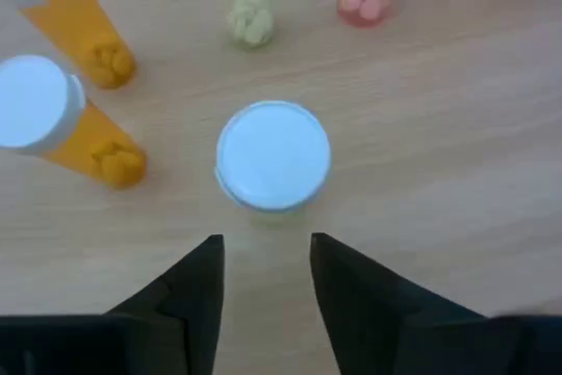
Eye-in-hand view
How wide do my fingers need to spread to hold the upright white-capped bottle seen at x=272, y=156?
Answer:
about 3 cm
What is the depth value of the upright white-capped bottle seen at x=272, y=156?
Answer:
about 8 cm
